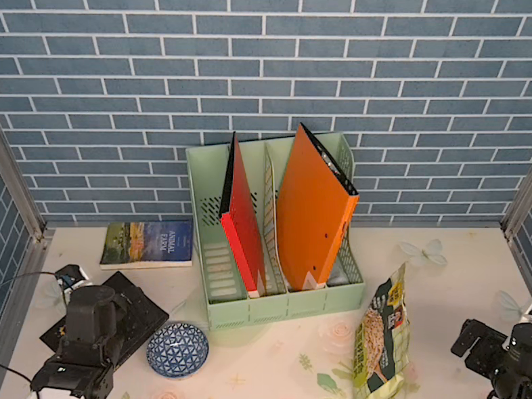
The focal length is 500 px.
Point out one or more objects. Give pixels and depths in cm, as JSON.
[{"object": "landscape cover book", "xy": [127, 244], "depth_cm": 118.0}]
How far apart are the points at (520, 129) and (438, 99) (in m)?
0.209
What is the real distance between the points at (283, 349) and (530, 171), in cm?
70.8
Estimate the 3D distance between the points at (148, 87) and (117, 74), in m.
0.062
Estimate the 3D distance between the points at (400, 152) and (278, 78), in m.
0.327
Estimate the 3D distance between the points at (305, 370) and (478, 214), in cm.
63.5
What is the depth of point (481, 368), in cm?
75.6
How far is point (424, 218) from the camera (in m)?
1.264
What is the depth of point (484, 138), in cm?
107.8
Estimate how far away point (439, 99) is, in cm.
100.5
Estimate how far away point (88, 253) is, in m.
1.181
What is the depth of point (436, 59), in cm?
94.9
